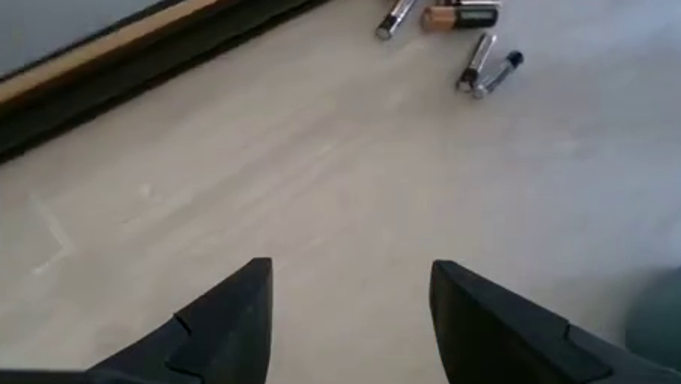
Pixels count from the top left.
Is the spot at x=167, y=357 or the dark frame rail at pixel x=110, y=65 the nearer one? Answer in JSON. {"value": "spot at x=167, y=357"}
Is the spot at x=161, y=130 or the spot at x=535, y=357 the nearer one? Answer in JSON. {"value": "spot at x=535, y=357"}
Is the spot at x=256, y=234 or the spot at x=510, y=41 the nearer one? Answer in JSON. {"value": "spot at x=256, y=234"}
